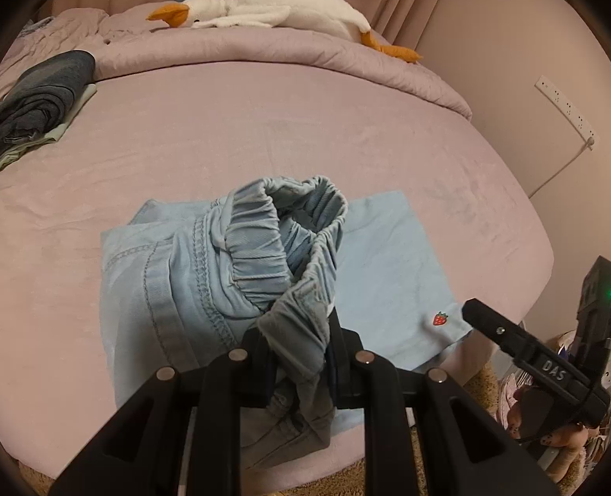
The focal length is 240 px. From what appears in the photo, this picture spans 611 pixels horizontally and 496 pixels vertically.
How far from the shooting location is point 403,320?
0.623ft

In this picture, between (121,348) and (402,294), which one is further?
(402,294)

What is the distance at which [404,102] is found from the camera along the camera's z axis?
515 millimetres

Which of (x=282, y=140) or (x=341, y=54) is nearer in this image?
(x=282, y=140)

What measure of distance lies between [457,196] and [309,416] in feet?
1.29

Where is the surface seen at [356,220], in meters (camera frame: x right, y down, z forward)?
(0.046, -0.025, 0.212)

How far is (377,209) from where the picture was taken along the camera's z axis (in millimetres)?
221

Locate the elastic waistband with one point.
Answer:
[280,245]

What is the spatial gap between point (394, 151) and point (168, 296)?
0.37 metres

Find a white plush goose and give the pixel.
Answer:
(273, 14)

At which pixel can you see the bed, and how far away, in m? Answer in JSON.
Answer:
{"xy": [264, 124], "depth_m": 0.293}

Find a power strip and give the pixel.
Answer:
[566, 108]

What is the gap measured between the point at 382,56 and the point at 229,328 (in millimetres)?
833

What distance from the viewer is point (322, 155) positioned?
0.29 m

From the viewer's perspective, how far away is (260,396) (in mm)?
61

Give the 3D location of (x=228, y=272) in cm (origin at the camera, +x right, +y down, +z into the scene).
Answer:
(-3.6, 1.2, 10.9)

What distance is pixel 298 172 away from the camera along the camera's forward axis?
0.844 ft

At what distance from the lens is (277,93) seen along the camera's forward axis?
1.159ft

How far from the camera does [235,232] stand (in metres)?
0.11

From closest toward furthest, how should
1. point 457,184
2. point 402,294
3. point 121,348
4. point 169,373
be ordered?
1. point 169,373
2. point 121,348
3. point 402,294
4. point 457,184

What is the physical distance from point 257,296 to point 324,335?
0.127ft
